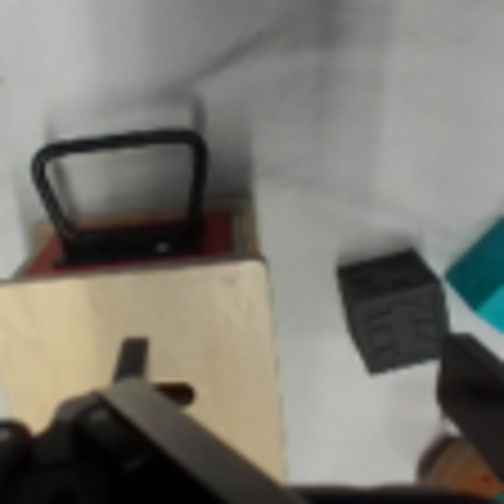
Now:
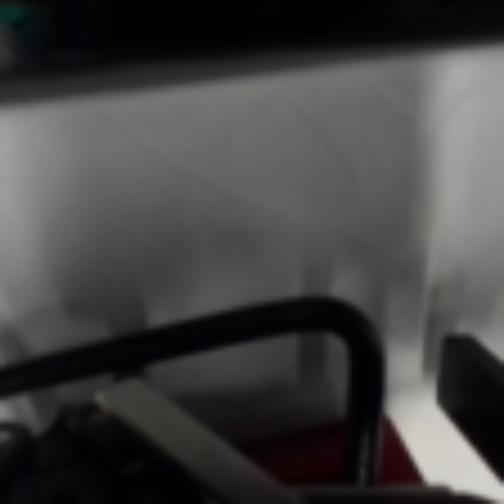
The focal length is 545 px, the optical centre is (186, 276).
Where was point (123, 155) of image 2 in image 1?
out of view
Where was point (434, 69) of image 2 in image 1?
out of view
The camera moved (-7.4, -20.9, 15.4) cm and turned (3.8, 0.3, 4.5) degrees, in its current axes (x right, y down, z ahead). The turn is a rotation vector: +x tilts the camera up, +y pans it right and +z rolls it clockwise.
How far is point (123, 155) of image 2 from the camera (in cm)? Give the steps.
In image 1: out of view, so can't triangulate
Depth ≈ 14.2 cm
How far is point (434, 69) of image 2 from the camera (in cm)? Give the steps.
In image 1: out of view, so can't triangulate
Depth ≈ 13.5 cm
